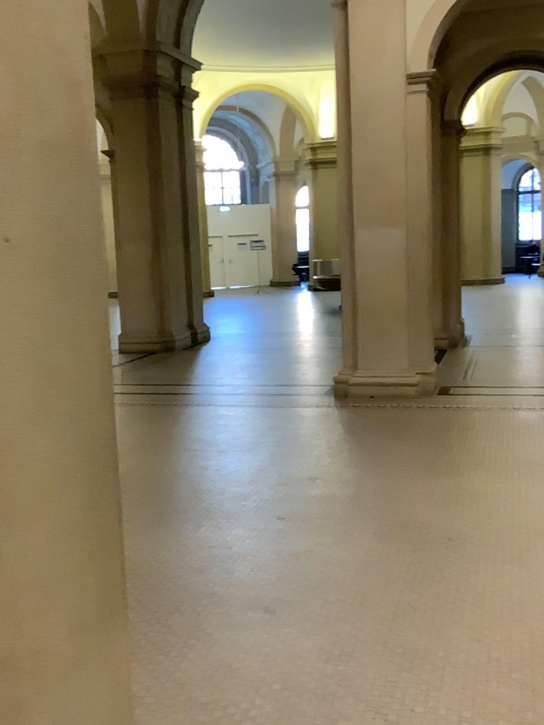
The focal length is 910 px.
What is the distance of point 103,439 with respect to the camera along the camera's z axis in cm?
193

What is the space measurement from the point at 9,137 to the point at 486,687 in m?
2.60

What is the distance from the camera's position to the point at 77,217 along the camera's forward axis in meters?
1.71

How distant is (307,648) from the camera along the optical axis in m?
3.61

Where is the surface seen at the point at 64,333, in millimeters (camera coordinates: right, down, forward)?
(-402, -57, 1740)

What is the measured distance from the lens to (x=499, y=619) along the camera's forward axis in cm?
382

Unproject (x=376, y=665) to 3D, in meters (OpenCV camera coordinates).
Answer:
(0.39, 1.14, 3.45)

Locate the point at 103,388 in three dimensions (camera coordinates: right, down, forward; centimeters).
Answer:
(-36, 6, 192)

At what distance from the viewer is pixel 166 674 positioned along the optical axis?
341 cm

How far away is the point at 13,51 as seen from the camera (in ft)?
5.12

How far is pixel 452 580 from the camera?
4252 mm

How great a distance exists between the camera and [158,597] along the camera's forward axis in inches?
164

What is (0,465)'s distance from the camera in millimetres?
1527
